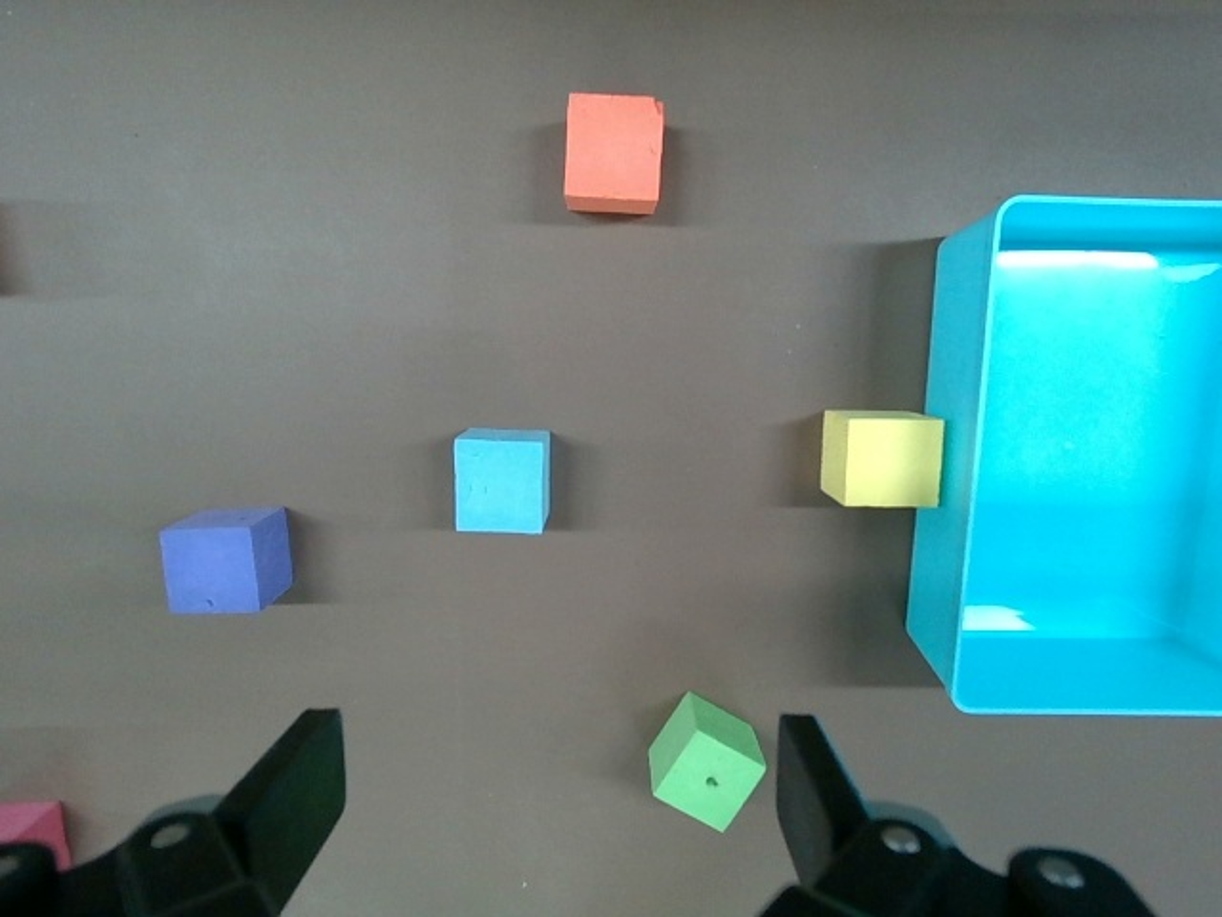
Query: For the orange cube at [613, 153], is its width over 3 centimeters? Yes or no?
Result: Yes
Query: What depth would a depth sensor at the camera report for the orange cube at [613, 153]? Report lengths in centimetres. Leave out the unit.
Result: 45.6
Query: What does the green cube at [707, 759] measure across? Report lengths in centimetres. Leave out the unit.
Result: 7.7
